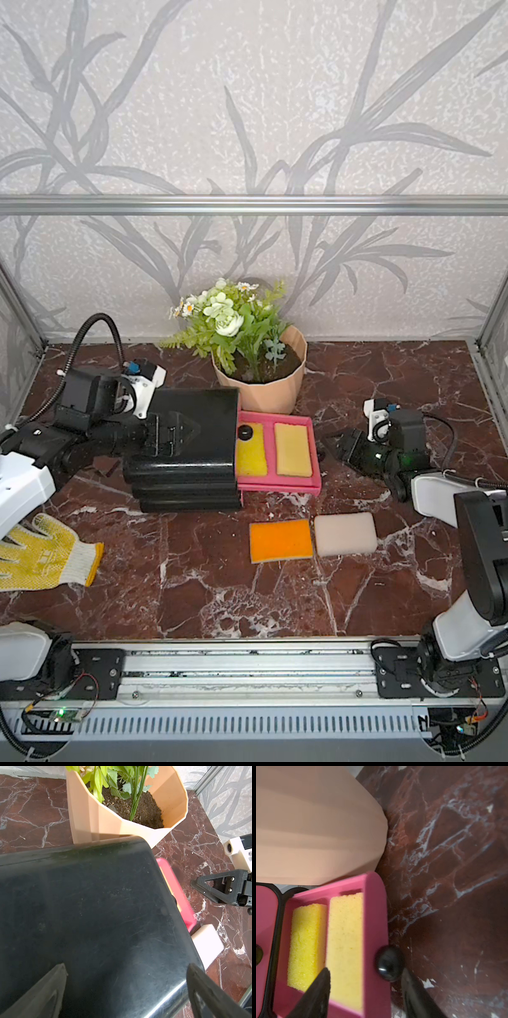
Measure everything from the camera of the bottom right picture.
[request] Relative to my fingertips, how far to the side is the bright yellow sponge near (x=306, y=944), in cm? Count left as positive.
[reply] +7.9
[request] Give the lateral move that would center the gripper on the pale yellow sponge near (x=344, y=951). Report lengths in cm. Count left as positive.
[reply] +2.1
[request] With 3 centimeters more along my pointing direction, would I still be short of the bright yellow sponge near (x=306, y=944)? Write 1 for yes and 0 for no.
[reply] 1
